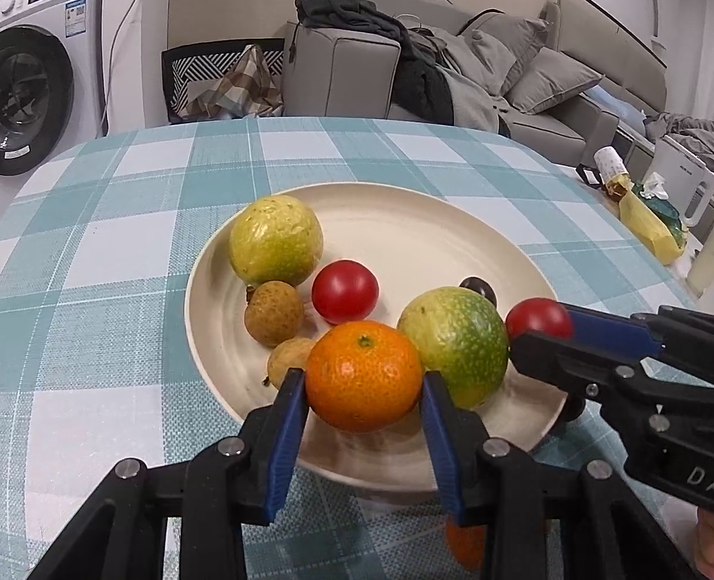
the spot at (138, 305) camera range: 6.7 inches.
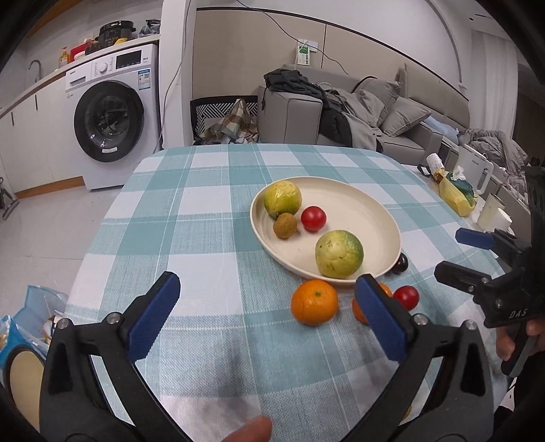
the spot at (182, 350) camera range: 5.3 inches.
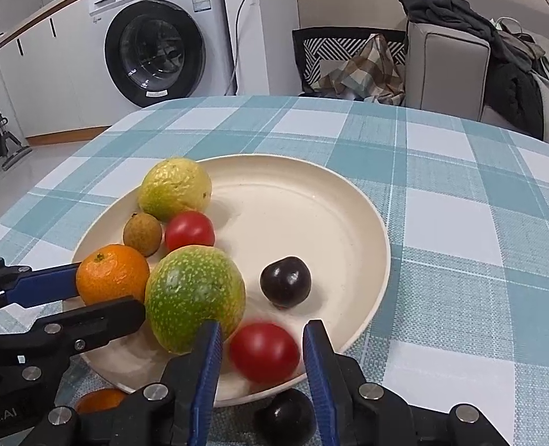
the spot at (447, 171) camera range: 10.8 inches.
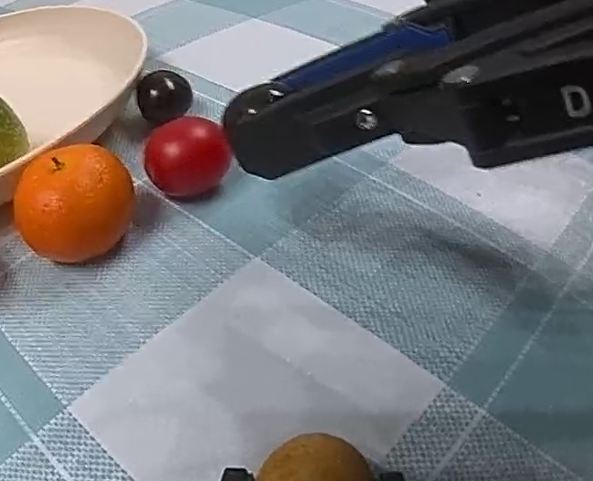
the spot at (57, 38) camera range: 11.6 inches.
